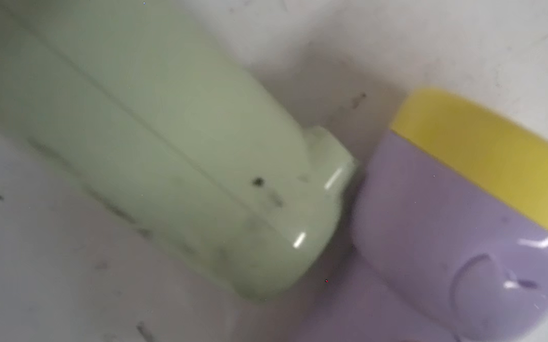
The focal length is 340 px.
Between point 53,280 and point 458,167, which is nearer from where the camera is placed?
point 458,167

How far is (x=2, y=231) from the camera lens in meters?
0.103

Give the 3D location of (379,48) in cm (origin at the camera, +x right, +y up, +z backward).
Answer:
(2.6, 2.8, -8.3)

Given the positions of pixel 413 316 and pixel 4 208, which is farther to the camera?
pixel 4 208

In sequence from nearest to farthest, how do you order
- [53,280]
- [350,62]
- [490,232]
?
1. [490,232]
2. [350,62]
3. [53,280]

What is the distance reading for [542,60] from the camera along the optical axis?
0.261ft

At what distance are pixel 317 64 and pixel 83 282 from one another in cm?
8.6

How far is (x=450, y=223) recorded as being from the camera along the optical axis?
0.165 feet

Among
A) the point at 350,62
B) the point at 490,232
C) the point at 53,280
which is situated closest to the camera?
the point at 490,232

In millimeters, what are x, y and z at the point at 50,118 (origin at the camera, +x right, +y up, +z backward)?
(-32, 7, -58)

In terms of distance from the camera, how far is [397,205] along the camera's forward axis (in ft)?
0.184

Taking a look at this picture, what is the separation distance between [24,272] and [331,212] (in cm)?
9.1

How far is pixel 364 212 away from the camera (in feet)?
0.202

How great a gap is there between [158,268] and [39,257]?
31mm

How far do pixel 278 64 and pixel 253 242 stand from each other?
44 millimetres

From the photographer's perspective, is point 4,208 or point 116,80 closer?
point 116,80

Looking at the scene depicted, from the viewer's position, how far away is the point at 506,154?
47 millimetres

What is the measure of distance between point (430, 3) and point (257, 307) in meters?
0.089

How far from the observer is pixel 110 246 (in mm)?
102

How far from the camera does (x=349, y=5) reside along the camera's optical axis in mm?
82

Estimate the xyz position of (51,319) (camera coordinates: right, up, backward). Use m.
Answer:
(-0.062, -0.041, -0.108)

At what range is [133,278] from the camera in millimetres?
103

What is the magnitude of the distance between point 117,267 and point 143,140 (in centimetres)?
5.8
